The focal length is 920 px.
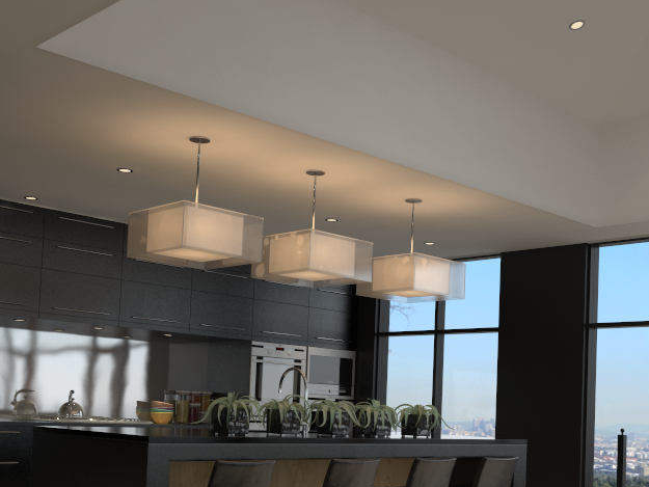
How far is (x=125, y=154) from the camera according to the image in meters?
5.75

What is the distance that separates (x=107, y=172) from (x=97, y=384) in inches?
109

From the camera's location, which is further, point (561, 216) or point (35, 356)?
point (35, 356)

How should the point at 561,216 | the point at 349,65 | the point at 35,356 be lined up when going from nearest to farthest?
the point at 349,65 < the point at 561,216 < the point at 35,356

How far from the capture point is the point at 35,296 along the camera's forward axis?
285 inches

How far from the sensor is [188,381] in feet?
29.4

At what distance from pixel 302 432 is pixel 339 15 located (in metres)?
2.49

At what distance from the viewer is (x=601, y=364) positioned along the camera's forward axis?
302 inches

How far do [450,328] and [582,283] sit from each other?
5.06 feet

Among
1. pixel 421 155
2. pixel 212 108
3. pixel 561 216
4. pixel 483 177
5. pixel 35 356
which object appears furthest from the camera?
pixel 35 356

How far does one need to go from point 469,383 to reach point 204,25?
4975mm

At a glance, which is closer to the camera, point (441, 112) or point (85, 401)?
point (441, 112)

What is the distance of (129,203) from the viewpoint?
712cm

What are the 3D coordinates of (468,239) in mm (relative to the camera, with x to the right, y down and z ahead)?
(1245, -32, 7950)

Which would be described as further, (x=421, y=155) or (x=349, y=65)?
(x=421, y=155)

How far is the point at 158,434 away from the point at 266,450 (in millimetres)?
580

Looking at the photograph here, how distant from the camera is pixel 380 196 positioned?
258 inches

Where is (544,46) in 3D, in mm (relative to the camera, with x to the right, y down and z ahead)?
(1448, -1284, 6214)

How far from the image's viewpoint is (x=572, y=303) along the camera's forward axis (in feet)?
25.8

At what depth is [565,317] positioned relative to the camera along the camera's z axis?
788cm

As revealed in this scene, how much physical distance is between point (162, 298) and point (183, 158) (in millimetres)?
2544

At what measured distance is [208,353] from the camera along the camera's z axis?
361 inches

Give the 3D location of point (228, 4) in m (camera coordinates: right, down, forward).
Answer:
(-0.49, -1.21, 4.88)
